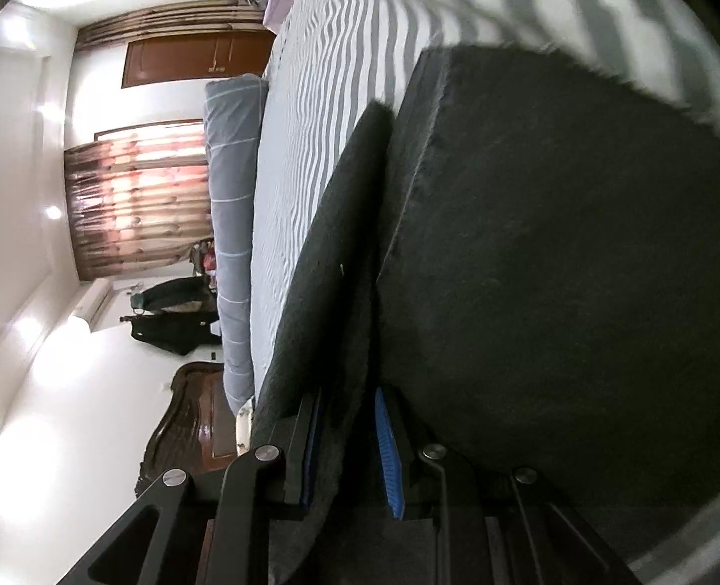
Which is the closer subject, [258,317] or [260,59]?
[258,317]

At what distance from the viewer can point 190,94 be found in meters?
2.400

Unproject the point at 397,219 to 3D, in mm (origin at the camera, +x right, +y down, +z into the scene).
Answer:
(12, -24, 97)

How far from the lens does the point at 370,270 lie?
110 mm

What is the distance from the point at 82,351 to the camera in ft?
6.147

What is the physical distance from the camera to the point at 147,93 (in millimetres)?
2167

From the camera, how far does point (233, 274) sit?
1027mm

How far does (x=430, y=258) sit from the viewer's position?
0.086m

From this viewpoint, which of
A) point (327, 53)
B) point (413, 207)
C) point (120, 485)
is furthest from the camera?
point (120, 485)

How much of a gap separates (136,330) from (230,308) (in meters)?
1.797

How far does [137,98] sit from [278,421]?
3.809 metres

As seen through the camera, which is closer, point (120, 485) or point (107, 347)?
point (120, 485)

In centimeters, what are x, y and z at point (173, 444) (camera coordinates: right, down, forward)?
(-113.4, 91.4, 144.5)

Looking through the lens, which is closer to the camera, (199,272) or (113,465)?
(113,465)

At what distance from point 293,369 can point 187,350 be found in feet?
8.473

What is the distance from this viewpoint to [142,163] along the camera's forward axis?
8.210 feet

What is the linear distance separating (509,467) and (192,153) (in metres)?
3.566

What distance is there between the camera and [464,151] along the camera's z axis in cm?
7.0

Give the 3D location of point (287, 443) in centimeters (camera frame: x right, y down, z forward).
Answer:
(-2.1, 4.4, 8.0)

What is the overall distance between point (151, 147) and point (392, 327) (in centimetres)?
363.2

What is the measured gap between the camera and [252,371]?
124.5 cm

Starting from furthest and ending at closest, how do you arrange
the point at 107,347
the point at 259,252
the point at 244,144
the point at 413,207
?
the point at 107,347
the point at 244,144
the point at 259,252
the point at 413,207

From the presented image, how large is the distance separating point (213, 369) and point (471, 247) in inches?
91.66
